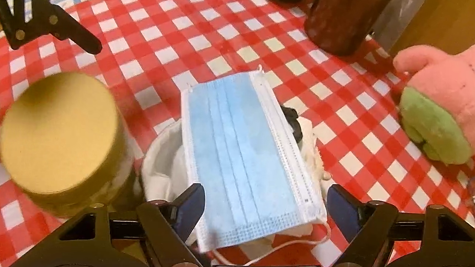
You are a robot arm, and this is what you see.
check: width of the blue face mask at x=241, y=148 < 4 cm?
No.
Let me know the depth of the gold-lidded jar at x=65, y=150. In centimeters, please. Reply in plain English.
Roughly 11.5 cm from the viewpoint.
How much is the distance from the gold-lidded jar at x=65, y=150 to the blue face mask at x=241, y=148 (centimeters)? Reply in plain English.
It's about 12.4 cm.
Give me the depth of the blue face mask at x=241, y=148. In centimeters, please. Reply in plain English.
The blue face mask at x=241, y=148 sits about 20.6 cm away.
